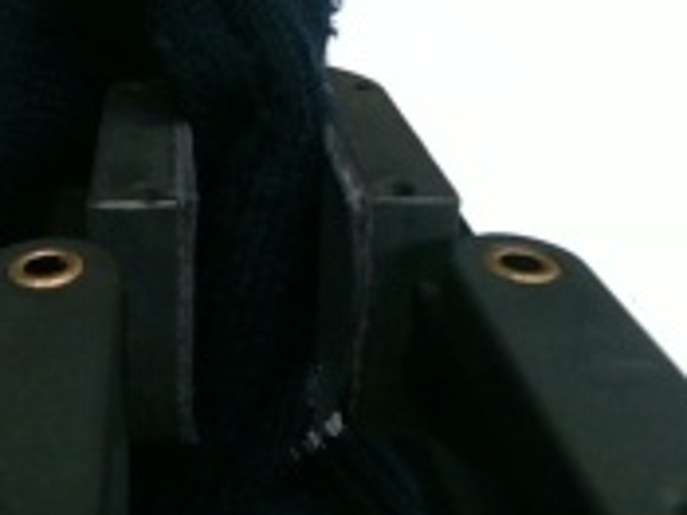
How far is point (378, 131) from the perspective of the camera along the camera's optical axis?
10.1cm

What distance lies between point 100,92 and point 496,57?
0.584ft

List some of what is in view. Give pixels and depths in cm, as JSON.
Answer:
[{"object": "dark knitted cloth", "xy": [186, 21], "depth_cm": 9.4}]

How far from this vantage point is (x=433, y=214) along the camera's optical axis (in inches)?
3.44

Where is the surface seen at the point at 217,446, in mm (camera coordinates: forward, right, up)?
(97, -15, -21)

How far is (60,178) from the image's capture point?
105mm

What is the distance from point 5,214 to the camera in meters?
0.103

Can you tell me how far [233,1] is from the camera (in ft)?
0.309

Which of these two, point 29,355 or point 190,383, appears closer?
point 29,355

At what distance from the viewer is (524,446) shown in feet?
0.216

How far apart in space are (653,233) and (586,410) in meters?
0.196

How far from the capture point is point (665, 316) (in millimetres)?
240

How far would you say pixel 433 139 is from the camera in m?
0.243

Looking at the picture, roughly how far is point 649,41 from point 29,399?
260 millimetres

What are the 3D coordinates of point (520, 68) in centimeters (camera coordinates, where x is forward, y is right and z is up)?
(26.2, 5.1, 5.6)

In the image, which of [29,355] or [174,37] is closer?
[29,355]

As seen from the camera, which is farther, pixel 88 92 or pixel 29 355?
pixel 88 92

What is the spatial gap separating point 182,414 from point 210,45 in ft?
0.134
